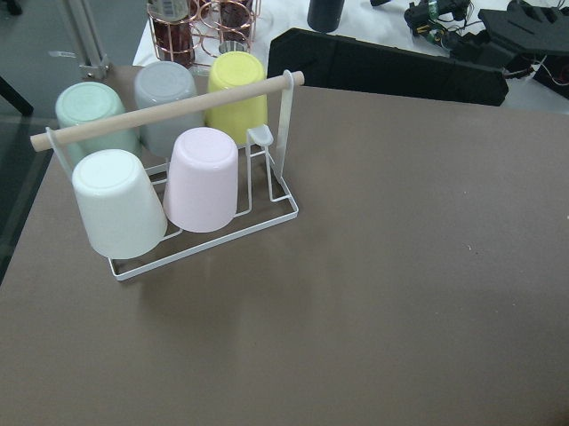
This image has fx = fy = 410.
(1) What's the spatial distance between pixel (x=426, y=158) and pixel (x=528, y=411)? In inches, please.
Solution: 13.3
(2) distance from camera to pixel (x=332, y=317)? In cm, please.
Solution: 46.7
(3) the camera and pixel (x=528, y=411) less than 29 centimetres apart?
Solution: no
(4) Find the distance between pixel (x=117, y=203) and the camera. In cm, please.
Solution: 34.4
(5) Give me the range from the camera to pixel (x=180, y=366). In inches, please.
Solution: 16.7
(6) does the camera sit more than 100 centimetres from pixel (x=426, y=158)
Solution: no
